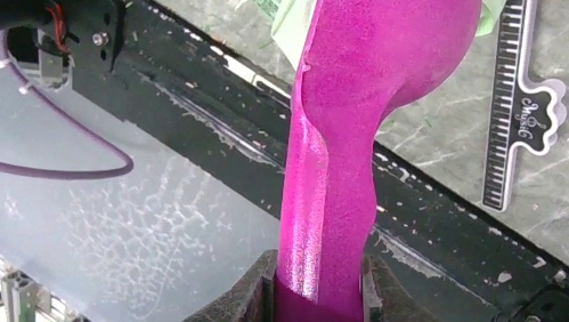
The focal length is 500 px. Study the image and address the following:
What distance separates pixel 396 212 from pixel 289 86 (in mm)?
132

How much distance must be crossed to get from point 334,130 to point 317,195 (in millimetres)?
17

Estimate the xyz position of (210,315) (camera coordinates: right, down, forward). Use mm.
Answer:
(-14, 30, 97)

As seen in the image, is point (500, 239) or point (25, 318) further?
point (25, 318)

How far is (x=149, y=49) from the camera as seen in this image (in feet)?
1.48

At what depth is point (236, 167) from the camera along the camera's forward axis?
0.46 metres

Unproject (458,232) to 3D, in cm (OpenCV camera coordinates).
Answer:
(13.7, 5.6, 37.3)

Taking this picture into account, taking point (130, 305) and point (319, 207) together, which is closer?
point (319, 207)

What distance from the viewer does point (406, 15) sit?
11.8 cm

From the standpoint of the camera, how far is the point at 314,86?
121mm

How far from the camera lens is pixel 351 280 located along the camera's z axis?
0.12m

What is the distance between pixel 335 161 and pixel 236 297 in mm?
40

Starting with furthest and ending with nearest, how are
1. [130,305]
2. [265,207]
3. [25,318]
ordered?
[25,318], [130,305], [265,207]

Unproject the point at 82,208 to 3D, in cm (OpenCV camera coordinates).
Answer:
(-23.4, 5.7, 60.8)

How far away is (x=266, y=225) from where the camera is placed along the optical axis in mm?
470

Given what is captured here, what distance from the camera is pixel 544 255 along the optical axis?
1.147 ft

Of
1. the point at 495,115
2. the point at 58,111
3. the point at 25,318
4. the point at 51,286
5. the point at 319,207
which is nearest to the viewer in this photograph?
the point at 319,207

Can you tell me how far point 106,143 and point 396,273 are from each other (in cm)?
31.9

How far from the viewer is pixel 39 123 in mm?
574

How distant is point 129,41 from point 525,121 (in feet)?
1.10

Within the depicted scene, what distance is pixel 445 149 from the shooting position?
1.153 feet

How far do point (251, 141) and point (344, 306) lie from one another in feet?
1.08

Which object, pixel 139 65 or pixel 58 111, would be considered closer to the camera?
pixel 139 65
